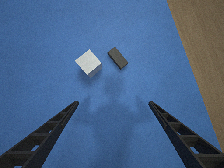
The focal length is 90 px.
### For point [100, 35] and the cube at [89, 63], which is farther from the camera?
point [100, 35]

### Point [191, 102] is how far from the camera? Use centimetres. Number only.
21

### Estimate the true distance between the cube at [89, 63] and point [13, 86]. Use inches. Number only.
7

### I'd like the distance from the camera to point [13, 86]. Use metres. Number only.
0.18

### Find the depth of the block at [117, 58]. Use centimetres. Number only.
19

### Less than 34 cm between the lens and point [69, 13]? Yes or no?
yes

